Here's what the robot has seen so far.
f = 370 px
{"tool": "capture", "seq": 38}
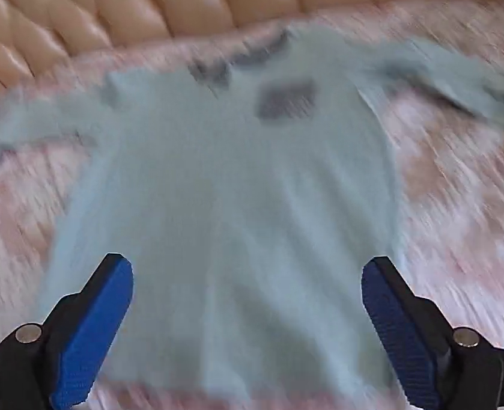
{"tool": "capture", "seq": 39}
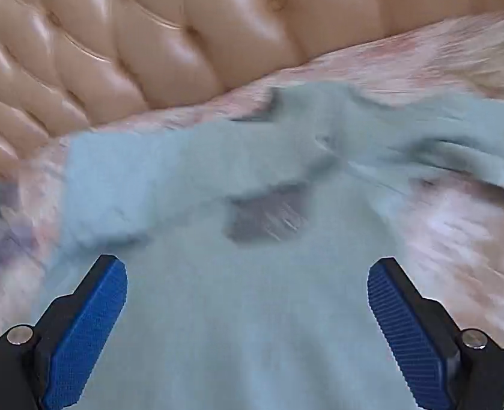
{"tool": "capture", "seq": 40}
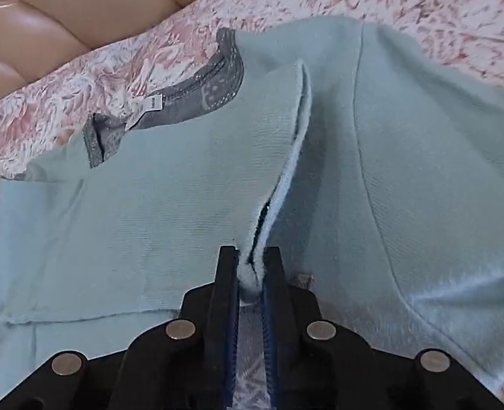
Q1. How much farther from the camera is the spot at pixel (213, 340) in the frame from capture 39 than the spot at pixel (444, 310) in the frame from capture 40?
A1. 0.139 m

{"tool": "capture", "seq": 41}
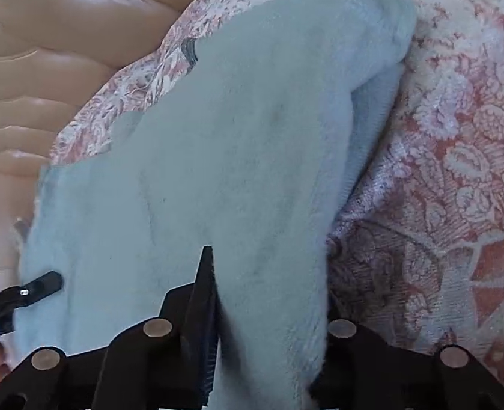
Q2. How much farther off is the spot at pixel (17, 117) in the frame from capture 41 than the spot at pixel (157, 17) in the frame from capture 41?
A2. approx. 0.188 m

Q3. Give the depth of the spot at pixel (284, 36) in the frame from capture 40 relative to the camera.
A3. approx. 0.169 m

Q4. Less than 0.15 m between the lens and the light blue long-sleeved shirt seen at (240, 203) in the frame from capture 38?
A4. nope

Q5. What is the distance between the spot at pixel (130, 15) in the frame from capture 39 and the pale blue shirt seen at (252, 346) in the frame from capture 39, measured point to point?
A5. approx. 0.464 m

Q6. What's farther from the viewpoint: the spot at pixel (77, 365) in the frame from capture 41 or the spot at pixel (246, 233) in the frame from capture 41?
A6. the spot at pixel (246, 233) in the frame from capture 41

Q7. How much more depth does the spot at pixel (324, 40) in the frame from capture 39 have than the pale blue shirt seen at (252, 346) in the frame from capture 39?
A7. approx. 0.233 m

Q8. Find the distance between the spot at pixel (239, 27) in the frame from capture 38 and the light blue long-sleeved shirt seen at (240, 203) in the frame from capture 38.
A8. approx. 0.419 m

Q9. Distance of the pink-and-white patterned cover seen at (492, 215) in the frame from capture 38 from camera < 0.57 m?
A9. yep

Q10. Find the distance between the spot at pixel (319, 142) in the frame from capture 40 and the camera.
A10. approx. 0.149 m

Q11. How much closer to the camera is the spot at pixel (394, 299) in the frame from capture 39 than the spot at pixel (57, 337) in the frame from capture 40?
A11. 0.125 m

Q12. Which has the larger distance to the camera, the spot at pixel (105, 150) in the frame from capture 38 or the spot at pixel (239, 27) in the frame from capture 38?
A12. the spot at pixel (239, 27) in the frame from capture 38

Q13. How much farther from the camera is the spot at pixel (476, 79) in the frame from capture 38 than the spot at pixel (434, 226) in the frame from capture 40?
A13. 0.252 m

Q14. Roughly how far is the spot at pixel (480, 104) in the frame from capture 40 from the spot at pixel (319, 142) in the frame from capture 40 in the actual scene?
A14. approx. 0.067 m

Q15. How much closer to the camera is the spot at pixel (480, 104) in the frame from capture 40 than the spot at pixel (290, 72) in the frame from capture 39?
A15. 0.345 m

